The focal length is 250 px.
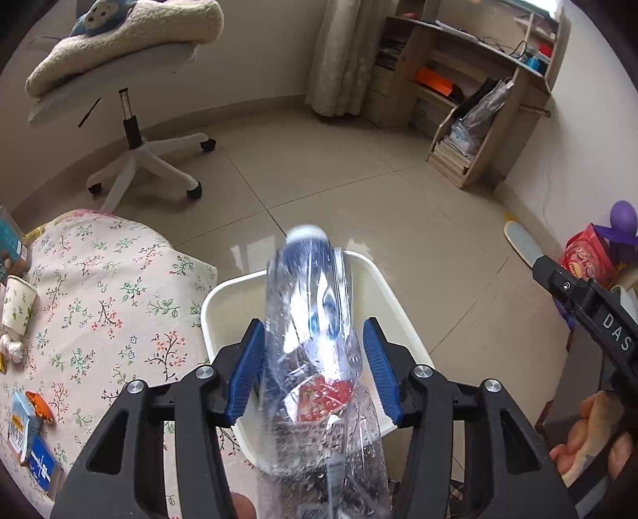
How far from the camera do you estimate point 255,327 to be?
10.5cm

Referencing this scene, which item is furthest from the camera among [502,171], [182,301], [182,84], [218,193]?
[502,171]

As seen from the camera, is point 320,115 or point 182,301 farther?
point 320,115

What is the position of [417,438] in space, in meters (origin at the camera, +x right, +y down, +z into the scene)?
(0.028, 0.047, 0.049)

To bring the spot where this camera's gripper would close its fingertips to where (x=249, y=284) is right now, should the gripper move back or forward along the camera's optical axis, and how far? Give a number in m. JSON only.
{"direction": "forward", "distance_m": 0.156}

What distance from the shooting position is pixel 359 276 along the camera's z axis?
335mm

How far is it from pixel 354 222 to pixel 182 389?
0.729m

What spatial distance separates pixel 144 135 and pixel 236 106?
20.11 inches

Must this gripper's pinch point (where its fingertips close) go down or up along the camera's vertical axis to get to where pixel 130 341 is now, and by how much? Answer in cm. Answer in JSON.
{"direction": "down", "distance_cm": 5.4}

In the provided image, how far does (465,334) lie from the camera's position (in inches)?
22.37

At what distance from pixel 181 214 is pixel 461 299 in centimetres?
89.5

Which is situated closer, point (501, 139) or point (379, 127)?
point (501, 139)

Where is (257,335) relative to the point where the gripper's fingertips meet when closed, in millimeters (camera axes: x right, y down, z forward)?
(-24, -4, -29)

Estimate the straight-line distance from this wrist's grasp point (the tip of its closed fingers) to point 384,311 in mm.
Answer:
202

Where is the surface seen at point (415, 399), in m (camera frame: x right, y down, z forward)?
(0.032, 0.043, 0.065)

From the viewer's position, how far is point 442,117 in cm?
120.0

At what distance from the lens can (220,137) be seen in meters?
0.972

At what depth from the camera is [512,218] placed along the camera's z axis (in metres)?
0.957

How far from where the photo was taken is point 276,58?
0.954m

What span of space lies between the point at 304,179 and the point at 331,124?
57.7cm

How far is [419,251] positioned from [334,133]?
30.23 inches

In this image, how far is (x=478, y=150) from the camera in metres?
0.840

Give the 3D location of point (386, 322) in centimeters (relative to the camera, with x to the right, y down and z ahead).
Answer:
(9.5, 7.7, 31.0)

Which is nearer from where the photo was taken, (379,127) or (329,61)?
(329,61)

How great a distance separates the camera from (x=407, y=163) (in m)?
1.047

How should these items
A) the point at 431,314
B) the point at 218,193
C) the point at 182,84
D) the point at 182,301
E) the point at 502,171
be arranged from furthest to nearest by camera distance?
the point at 502,171 > the point at 182,84 > the point at 218,193 > the point at 431,314 > the point at 182,301

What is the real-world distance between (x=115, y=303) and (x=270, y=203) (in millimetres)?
581
